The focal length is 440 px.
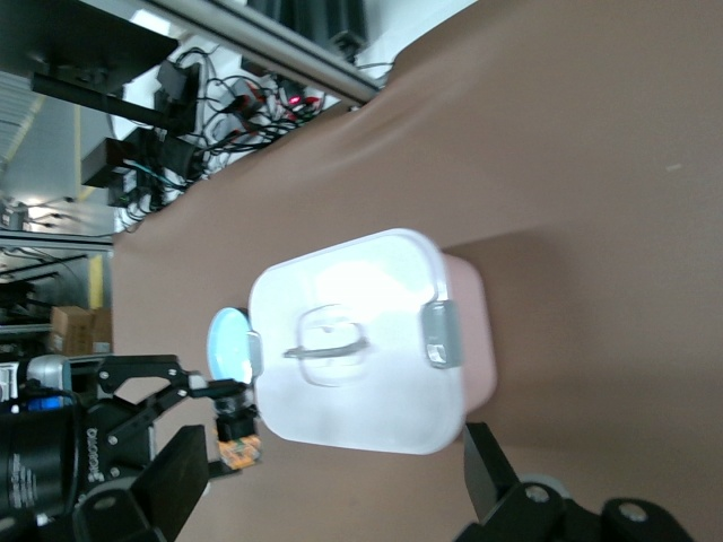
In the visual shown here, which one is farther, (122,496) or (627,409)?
(627,409)

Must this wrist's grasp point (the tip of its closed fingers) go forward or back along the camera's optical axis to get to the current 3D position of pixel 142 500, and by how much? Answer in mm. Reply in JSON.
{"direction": "back", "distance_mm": 51}

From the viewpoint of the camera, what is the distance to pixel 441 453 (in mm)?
594

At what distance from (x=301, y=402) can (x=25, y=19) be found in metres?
0.91

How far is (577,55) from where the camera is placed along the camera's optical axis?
490 mm

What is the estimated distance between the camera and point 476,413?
56.0cm

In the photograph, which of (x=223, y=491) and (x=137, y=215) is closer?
(x=223, y=491)

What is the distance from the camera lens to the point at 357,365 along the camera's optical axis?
0.50m

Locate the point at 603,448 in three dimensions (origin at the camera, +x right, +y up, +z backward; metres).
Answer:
(0.255, -0.188, -0.462)

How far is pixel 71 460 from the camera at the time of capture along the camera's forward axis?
315 millimetres

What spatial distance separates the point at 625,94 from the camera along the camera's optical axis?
1.502 ft

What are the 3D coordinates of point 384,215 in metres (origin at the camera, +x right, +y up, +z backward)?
(0.031, 0.088, -0.670)

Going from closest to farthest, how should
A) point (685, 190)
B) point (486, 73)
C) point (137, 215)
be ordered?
point (685, 190), point (486, 73), point (137, 215)

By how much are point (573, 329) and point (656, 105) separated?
24.6 cm

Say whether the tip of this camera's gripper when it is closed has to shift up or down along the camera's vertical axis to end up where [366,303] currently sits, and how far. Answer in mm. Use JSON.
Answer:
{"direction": "up", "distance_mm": 26}

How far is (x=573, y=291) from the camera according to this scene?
0.49 meters

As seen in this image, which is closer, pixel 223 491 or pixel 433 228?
pixel 433 228

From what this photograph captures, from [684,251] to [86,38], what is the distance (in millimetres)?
1105

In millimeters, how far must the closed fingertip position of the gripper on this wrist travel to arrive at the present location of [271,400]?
462

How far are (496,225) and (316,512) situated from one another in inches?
22.56

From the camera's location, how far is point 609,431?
459mm

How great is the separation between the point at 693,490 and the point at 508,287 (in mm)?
263

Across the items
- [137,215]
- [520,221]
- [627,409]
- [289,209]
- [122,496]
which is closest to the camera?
[122,496]

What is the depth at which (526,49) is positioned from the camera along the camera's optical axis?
1.733 ft

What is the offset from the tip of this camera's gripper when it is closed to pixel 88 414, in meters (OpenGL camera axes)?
(-0.198, -0.048, -0.165)

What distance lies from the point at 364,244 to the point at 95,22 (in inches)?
31.00

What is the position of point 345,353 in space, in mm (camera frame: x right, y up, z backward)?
(-22, -94, -509)
